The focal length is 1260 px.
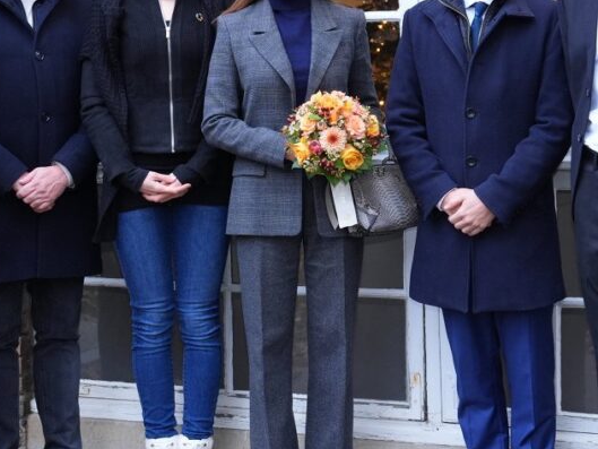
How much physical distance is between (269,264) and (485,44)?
109cm

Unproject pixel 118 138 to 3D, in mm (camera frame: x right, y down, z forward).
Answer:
(-650, -309, 4544)

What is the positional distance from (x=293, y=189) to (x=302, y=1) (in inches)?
26.8

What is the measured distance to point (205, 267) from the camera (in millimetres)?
4693

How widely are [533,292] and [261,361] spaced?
102cm

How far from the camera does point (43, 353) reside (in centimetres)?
493

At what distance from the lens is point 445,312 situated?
4.50 m

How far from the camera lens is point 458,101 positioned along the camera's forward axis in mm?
4299

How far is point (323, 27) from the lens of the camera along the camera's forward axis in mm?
4505

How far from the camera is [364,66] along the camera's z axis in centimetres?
461

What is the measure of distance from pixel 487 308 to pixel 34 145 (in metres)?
1.77

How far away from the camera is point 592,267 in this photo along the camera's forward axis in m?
4.02

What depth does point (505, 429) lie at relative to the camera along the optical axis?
178 inches

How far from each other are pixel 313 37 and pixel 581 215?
1156mm

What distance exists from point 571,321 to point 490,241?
0.70 meters

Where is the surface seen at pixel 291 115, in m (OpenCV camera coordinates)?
(-0.03, -0.38, 4.37)

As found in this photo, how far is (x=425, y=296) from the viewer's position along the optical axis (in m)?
4.44

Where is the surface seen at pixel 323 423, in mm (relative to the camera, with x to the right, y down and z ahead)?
(91, 727, 4632)
